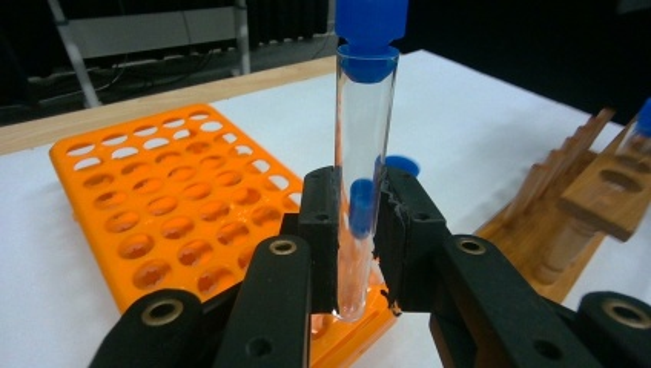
What's the distance to the surface at (389, 174) from the camera position?
A) 0.098 metres B) 0.174 metres
-> A) 0.098 metres
depth from camera for the surface at (421, 241)
A) 0.021 metres B) 0.011 metres C) 0.040 metres D) 0.076 metres
-> D) 0.076 metres
Need to know if the surface at (346, 163) is further from the camera than the surface at (169, 216).
A) Yes B) No
-> B) No
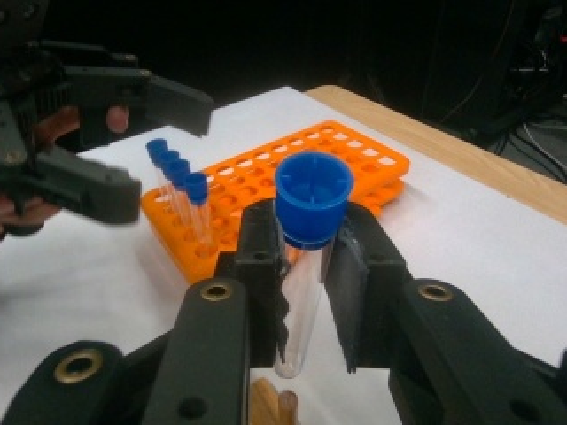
What's the distance to the capped test tube at (307, 257) from the camera position?
A) 0.077 metres B) 0.017 metres C) 0.037 metres
-> A) 0.077 metres
depth from camera for the surface at (295, 115)
A) 0.312 metres B) 0.576 metres
-> B) 0.576 metres
Need to know if the surface at (41, 404) is further from the camera than the surface at (344, 114).
A) No B) Yes
-> A) No
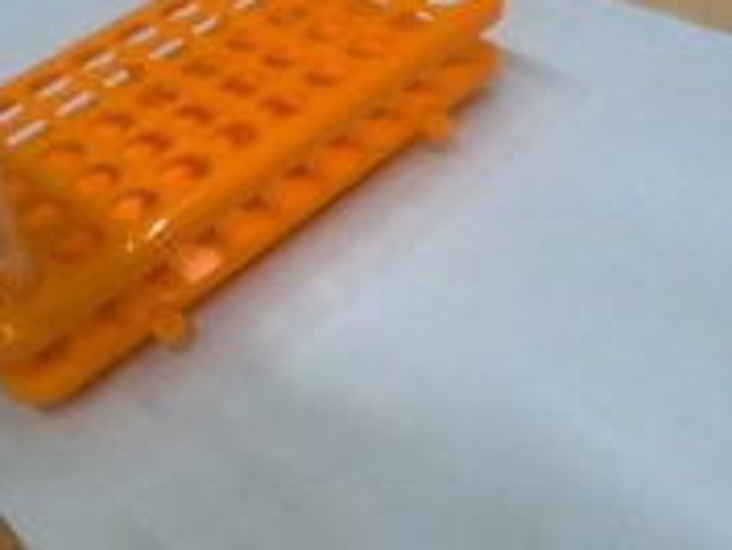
What's the distance to the surface at (626, 80) from the camera position?
A) 1.378 metres B) 0.730 metres C) 2.600 metres D) 0.387 metres
-> D) 0.387 metres
depth from camera for the surface at (349, 196)
A) 0.191 metres B) 0.105 metres C) 0.057 metres D) 0.351 metres
-> D) 0.351 metres
Need to know if the surface at (192, 506) is further from the camera than the surface at (651, 84).
A) Yes B) No
-> B) No
